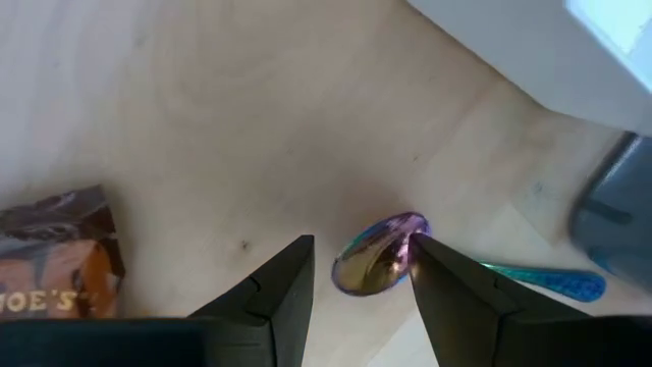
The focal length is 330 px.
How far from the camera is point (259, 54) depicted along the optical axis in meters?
0.094

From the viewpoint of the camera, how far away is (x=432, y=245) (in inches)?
3.68

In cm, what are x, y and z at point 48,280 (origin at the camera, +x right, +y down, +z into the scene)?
(-6.6, 2.2, 7.7)

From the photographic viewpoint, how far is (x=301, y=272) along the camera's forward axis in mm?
79

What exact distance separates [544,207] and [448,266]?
0.111m

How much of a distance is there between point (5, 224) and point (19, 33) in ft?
0.147

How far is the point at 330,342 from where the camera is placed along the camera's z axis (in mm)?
150

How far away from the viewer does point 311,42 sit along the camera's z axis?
3.82 inches

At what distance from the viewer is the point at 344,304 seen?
0.143 m

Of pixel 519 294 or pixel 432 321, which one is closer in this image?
pixel 519 294

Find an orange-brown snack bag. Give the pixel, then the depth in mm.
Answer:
[56, 254], 77 mm

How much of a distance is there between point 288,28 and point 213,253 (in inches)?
3.03

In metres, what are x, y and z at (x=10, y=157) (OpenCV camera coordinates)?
(-0.082, -0.008, 0.084)

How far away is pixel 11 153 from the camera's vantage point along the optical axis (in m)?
0.084

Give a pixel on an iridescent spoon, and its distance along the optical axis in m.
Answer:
(379, 259), 0.114 m

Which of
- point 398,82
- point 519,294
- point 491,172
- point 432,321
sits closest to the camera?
point 519,294

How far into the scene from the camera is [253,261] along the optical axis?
121 millimetres

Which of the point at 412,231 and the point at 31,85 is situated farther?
the point at 412,231
